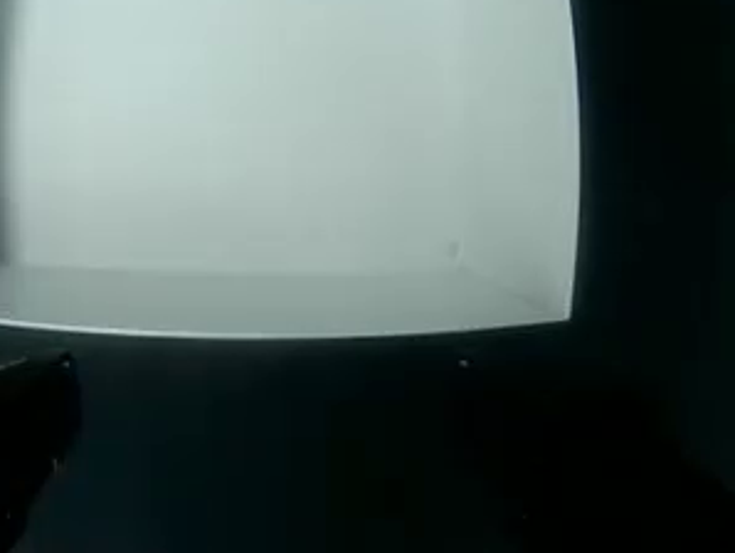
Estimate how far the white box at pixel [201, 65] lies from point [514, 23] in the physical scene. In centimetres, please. 20.0 cm
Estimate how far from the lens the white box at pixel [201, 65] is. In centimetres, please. 30.7 cm
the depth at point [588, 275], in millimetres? 396 mm
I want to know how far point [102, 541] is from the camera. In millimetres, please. 364 mm
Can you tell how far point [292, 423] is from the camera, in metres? 0.369 m
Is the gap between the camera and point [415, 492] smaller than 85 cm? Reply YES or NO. YES
